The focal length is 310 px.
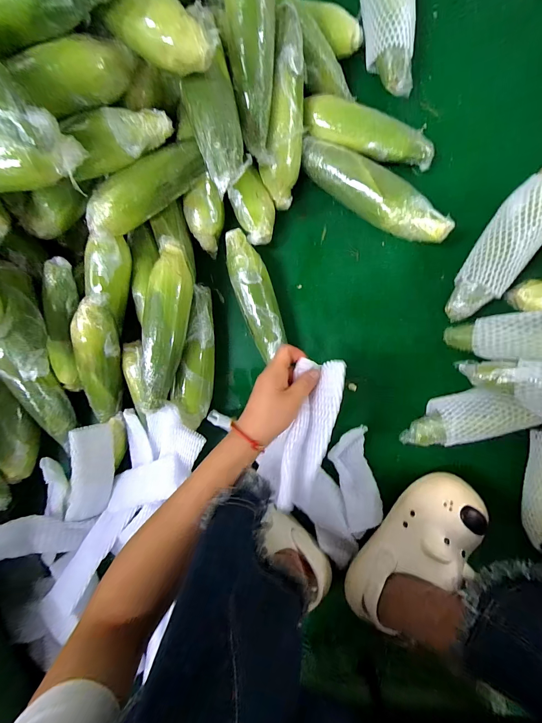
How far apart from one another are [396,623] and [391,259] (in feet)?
1.758

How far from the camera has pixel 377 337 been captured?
529 mm

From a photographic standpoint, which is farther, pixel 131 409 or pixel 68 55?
pixel 131 409

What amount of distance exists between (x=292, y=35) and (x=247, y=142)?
5.73 inches

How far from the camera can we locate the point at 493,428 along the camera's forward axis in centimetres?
45.1

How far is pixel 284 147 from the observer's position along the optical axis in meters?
0.455

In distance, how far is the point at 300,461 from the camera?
36.9cm

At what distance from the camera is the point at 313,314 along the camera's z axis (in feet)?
1.751

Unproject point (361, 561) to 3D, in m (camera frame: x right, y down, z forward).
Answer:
(0.143, 0.315, 0.489)

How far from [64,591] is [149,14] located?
0.835 meters

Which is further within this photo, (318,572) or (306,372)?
(318,572)

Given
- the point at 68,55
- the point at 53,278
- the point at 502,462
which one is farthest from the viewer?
the point at 502,462

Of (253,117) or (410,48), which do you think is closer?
(253,117)

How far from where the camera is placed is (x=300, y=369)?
14.87 inches

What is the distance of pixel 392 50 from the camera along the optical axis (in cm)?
46.8

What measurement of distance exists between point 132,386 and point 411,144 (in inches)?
22.79

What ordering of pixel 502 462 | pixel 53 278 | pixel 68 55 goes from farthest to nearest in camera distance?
pixel 502 462 → pixel 53 278 → pixel 68 55

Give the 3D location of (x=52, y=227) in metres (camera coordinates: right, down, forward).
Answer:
(-0.348, -0.214, 0.494)

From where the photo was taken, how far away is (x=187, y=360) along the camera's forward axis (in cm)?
49.4

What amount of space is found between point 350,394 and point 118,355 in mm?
390

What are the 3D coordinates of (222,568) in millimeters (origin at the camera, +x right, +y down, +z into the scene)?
(-51, 217, 325)

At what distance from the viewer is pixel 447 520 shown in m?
0.433

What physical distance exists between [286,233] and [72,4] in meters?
0.342
